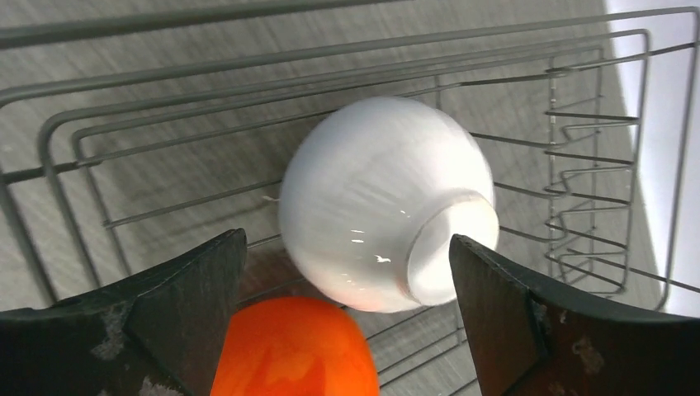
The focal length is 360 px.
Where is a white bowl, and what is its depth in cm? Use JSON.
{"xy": [387, 183], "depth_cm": 14.7}
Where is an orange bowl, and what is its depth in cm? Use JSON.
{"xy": [295, 354], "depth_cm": 17.0}
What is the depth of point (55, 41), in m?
0.15
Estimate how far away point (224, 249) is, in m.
0.13
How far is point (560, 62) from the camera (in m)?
0.30
